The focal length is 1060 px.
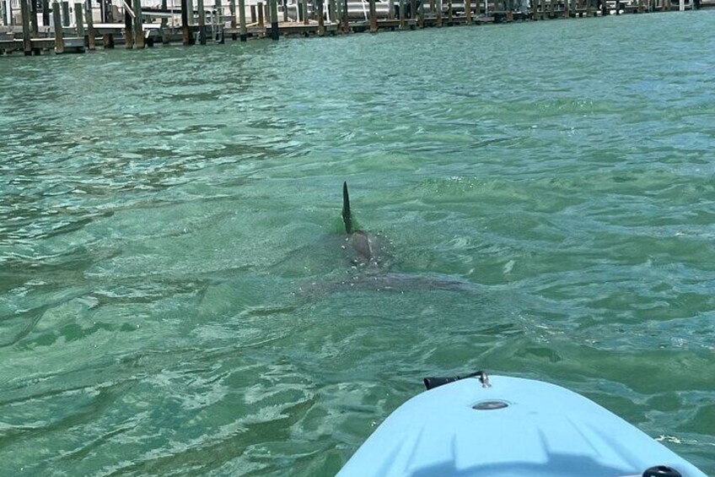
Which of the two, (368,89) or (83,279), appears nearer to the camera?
(83,279)

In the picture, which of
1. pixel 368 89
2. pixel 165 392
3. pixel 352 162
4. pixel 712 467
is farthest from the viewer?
pixel 368 89

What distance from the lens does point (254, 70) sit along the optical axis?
25875mm

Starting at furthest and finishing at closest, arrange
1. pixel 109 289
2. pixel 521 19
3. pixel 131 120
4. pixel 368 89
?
pixel 521 19 → pixel 368 89 → pixel 131 120 → pixel 109 289

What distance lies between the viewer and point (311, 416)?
16.2ft

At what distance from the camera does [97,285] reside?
725cm

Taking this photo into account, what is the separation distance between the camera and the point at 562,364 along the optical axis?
5406mm

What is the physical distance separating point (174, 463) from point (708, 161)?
7.48 metres

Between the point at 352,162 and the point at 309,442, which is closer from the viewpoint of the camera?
the point at 309,442

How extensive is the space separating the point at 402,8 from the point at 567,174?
40.0 meters

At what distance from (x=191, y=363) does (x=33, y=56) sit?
30666 millimetres

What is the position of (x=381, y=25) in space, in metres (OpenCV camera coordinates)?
(1.11, -9.81, 49.16)

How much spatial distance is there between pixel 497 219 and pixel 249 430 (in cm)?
423

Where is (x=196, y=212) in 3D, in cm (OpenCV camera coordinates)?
(-143, -23, 946)

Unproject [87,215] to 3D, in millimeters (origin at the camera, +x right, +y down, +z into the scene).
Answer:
(-2411, -203, 9500)

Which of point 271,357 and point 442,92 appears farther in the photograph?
point 442,92

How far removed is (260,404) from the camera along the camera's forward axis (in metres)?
5.14

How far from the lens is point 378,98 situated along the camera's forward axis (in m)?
18.6

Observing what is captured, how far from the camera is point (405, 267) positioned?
7195 mm

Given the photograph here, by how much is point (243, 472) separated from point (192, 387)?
100 centimetres

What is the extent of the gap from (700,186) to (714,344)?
3977 millimetres

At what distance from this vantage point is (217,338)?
6.13 m

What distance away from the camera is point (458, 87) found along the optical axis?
1977 cm
